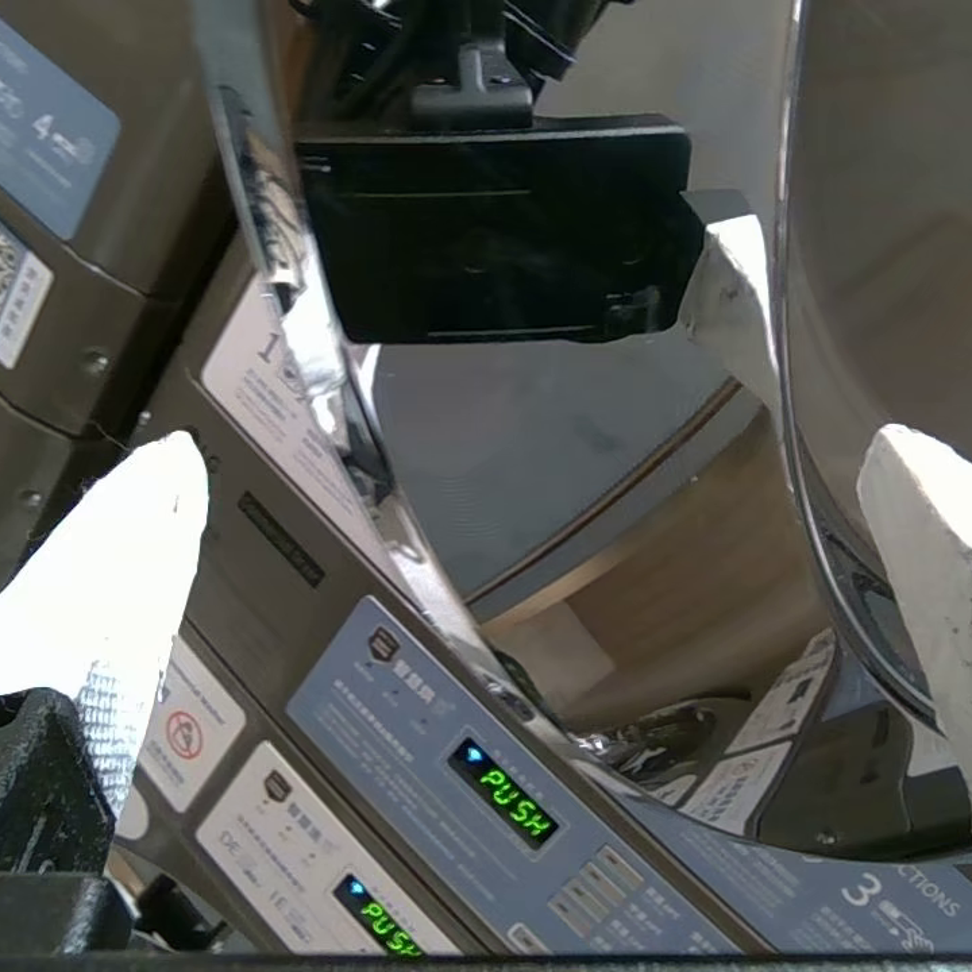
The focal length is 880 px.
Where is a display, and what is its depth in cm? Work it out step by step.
Pixel: (493, 785)
Edge pixels: (457, 747), (549, 839)
Span in the image = √((549 - 457)² + (839 - 747)²) = 130 px
Actual span ≈ 6.9 cm
Depth = focal length · actual span / span in the image = 880 · 6.9 / 130 = 46.7 cm
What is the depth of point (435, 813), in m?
0.501
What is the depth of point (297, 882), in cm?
55.4
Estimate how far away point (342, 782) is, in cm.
52.8
